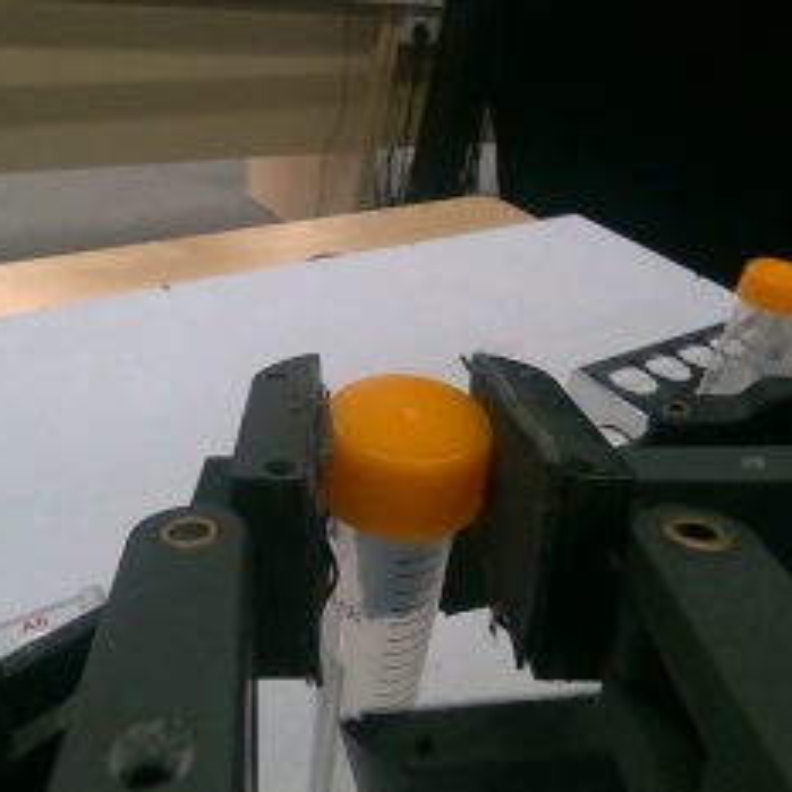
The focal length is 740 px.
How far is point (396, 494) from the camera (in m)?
0.09
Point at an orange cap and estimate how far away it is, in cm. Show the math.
Pixel: (402, 487)
Opposite edges: (333, 451), (489, 466)
Size in pixels = √((489 − 333)² + (466 − 451)²) = 157 px
Real size ≈ 2.0 cm
Depth = focal length × real size ÷ size in pixels = 740 × 2.0 ÷ 157 = 9.4 cm
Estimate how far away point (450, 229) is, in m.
0.64
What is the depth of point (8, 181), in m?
2.26
